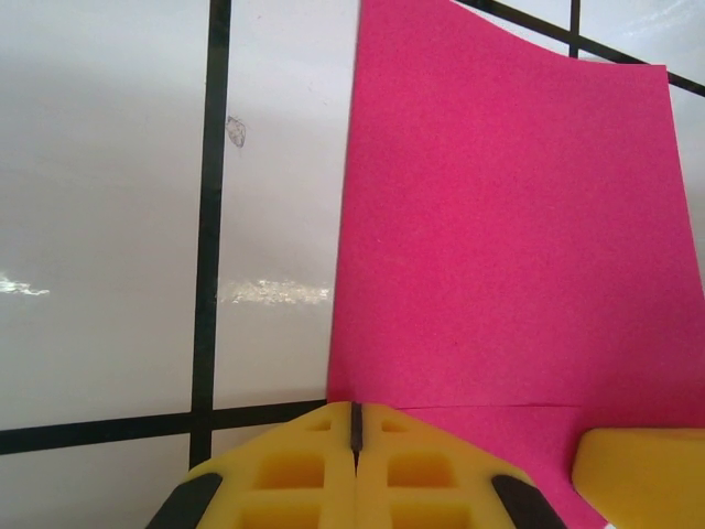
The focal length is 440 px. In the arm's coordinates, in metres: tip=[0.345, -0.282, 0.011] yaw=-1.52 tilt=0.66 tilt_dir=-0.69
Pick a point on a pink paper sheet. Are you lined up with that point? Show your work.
Pink paper sheet: pixel (520, 291)
Going straight down, the gripper lands at: (351, 422)
Error right in the picture: about 0.049 m
Error up in the picture: about 0.028 m
Picture right, in the arm's axes = (cos(yaw), sin(yaw)) = (cos(-1.52), sin(-1.52)) = (0.051, -0.999)
Picture up, in the arm's axes = (-sin(yaw), cos(yaw)) = (0.999, 0.051)
Move = error right * picture right + error up * picture up = 0.049 * (0.051, -0.999) + 0.028 * (0.999, 0.051) = (0.030, -0.048) m
Goal = tip + move = (0.345, -0.282) + (0.030, -0.048) = (0.375, -0.330) m
Distance to move = sqrt(0.030^2 + (-0.048)^2) = 0.057 m
Lined up (within 0.02 m)? 0.057 >= 0.02, so no
